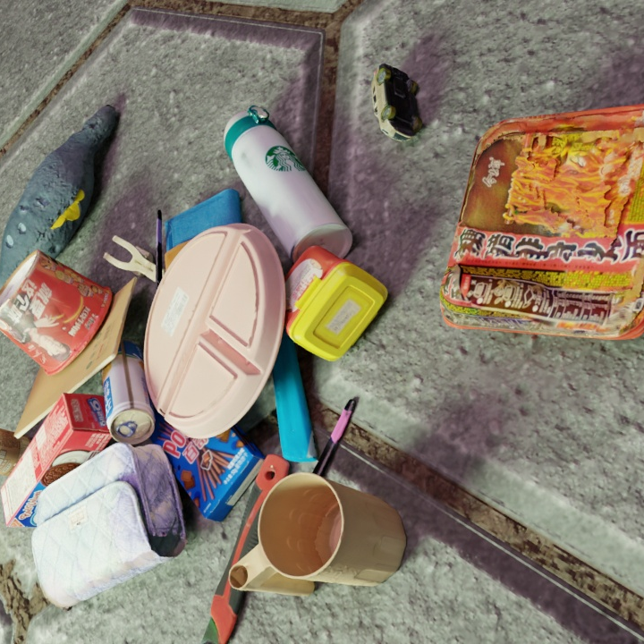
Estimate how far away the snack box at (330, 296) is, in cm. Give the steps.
Edges: (351, 263), (298, 345)
Real span across the line of sight ≈ 9.4 cm
Span in pixels = √((351 - 298)² + (345 - 263)²) = 98 px
Focal length ≈ 820 px
Distance from the camera = focal length · real span / span in pixels = 820 · 9.4 / 98 = 78.7 cm
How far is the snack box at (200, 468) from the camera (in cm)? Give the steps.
Edges: (157, 416), (243, 493)
Real span across the line of sight ≈ 12.4 cm
Span in pixels = √((243 - 157)² + (493 - 416)²) = 115 px
Distance from the camera = focal length · real span / span in pixels = 820 · 12.4 / 115 = 88.4 cm
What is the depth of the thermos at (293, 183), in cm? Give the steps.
Edges: (239, 112), (340, 257)
Real span across the line of sight ≈ 19.1 cm
Span in pixels = √((340 - 239)² + (257 - 112)²) = 177 px
Distance from the camera = focal length · real span / span in pixels = 820 · 19.1 / 177 = 88.5 cm
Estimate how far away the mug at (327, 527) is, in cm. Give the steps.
Edges: (231, 567), (399, 566)
Real span across the line of sight ≈ 14.2 cm
Span in pixels = √((399 - 231)² + (567 - 566)²) = 168 px
Distance from the camera = focal length · real span / span in pixels = 820 · 14.2 / 168 = 69.3 cm
